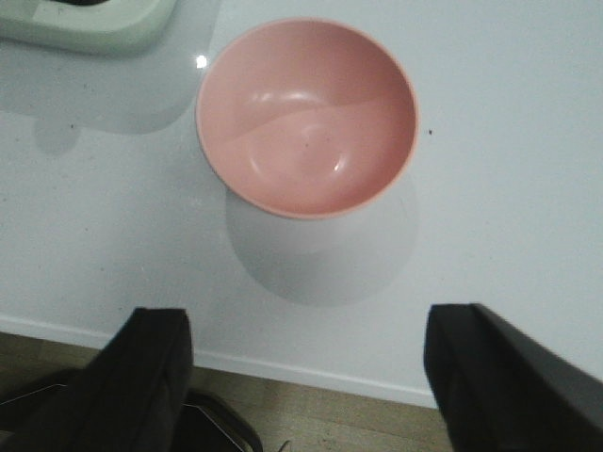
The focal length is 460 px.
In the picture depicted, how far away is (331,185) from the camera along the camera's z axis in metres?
0.32

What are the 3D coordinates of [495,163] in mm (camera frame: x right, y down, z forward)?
(146, -39, 347)

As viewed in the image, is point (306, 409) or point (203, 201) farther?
point (306, 409)

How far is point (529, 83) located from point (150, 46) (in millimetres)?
296

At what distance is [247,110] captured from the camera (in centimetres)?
31.5

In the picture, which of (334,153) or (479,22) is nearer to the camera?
(334,153)

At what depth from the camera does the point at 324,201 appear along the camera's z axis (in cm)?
31.3

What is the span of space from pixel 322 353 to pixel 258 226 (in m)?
0.10

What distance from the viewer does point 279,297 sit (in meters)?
0.31

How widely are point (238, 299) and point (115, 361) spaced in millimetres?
224

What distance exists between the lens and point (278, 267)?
318 mm

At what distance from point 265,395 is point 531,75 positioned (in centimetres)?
86.0

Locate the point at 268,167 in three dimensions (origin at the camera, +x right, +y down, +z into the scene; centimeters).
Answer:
(-2.1, -3.3, 32.1)

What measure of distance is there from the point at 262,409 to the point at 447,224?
2.670 feet

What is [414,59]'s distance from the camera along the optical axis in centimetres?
36.6

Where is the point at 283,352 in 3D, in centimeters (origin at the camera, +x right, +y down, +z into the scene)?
(-1.0, 9.0, 30.3)

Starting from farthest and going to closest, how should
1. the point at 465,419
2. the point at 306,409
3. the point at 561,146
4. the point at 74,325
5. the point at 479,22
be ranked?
the point at 306,409 > the point at 479,22 > the point at 561,146 > the point at 74,325 > the point at 465,419

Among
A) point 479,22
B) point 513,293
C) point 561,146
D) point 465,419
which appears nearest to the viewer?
point 465,419

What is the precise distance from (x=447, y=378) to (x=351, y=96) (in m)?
0.27

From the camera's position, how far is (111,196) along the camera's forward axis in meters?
0.32

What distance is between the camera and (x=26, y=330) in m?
0.30

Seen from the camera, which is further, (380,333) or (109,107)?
(109,107)

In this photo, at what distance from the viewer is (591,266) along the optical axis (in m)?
0.33
